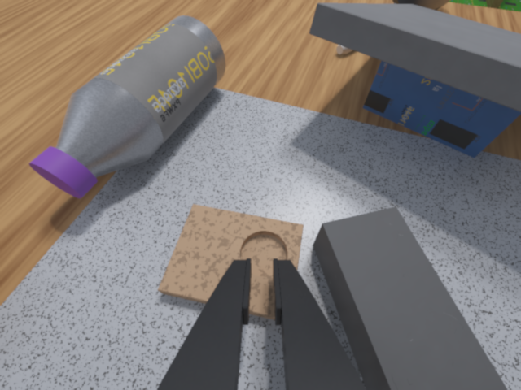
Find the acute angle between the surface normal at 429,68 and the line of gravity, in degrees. 73°
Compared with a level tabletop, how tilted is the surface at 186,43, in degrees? 32°
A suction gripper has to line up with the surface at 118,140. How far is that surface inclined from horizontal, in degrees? 69°
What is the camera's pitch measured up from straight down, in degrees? 33°
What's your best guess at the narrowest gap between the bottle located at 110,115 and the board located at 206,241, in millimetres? 47 millimetres
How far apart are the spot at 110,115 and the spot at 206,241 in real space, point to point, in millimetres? 90 millimetres
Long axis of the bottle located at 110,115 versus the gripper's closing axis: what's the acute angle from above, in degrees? 66°
